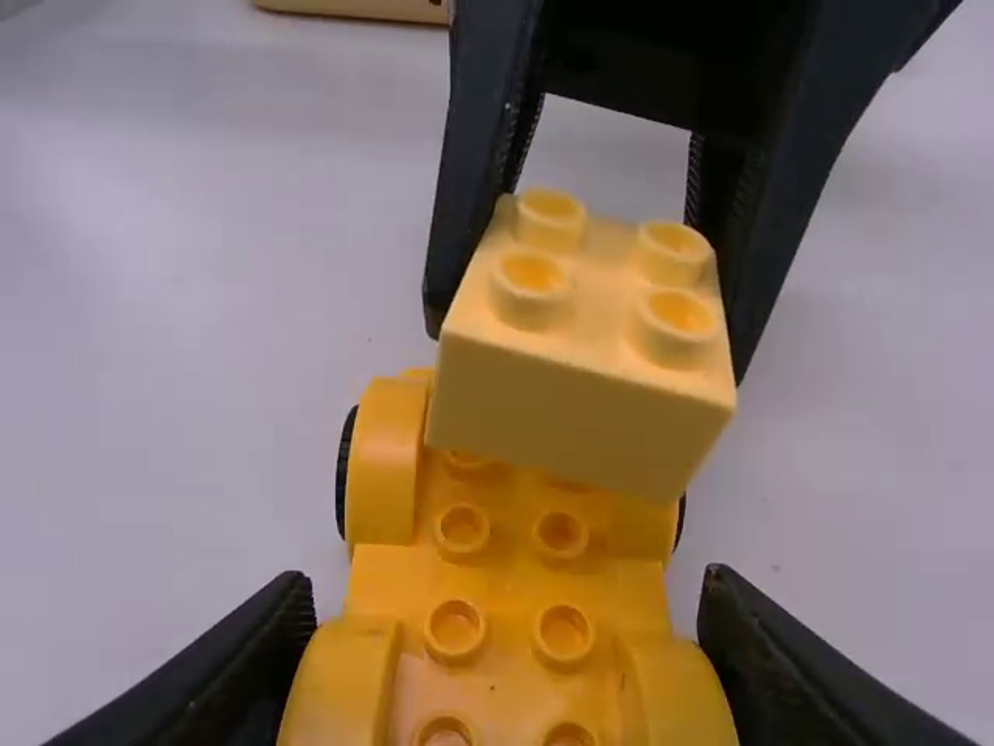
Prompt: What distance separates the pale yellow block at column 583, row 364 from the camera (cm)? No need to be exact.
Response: 7 centimetres.

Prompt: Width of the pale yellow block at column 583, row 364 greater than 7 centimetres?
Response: No.

